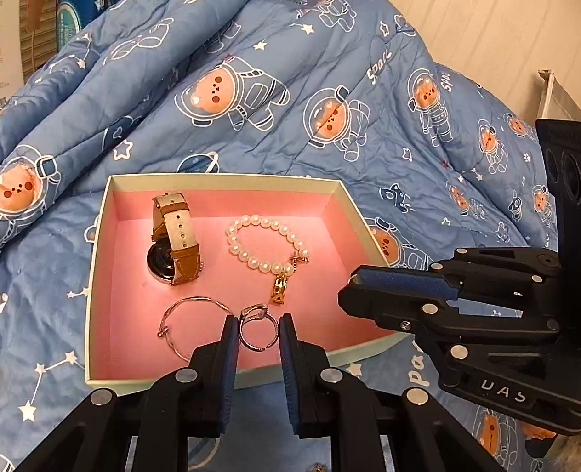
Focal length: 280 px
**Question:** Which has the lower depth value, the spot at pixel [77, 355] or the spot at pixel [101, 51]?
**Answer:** the spot at pixel [77, 355]

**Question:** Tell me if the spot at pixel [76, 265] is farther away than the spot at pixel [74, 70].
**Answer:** no

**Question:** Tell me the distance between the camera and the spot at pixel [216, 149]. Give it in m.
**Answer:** ~0.276 meters

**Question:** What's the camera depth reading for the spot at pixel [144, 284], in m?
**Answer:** ~0.178 meters

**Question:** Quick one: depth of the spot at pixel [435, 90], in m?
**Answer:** ~0.363 meters

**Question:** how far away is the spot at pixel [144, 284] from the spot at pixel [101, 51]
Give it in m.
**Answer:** ~0.281 meters

